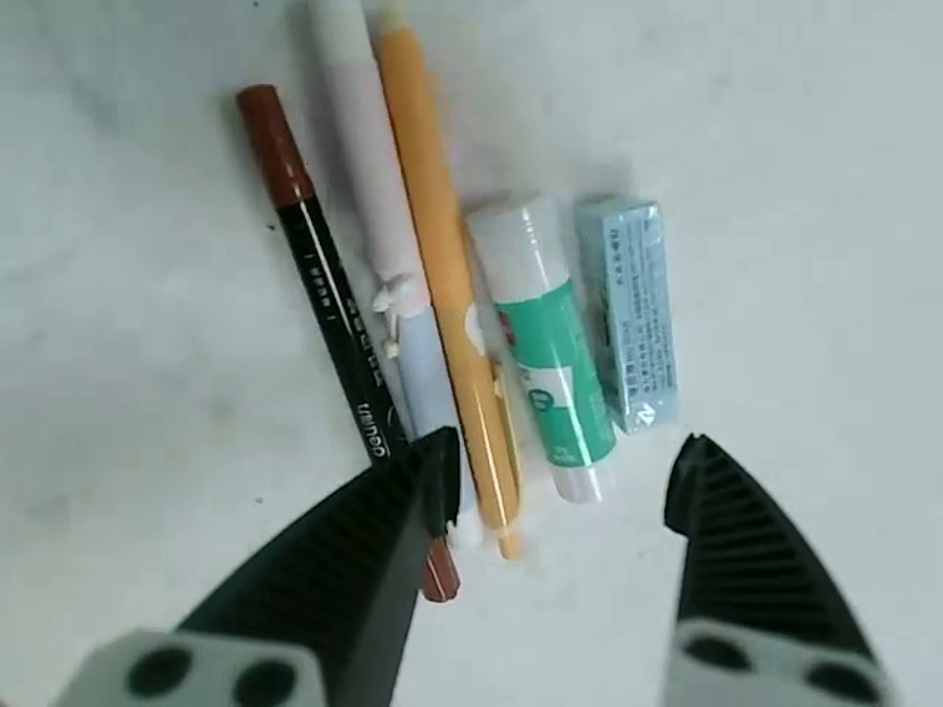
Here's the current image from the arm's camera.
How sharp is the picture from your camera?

Somewhat soft and slightly blurry

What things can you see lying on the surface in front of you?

I see a black pen with reddish-brown ends, a pale pink and blue pen, an orange pen, a green and white glue stick, and a small light blue block.

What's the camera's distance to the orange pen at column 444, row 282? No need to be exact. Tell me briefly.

Approximately 6 inches.

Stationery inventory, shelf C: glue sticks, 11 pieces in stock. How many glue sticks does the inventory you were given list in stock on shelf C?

11 pieces

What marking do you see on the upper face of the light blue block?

Rows of small dark printed text

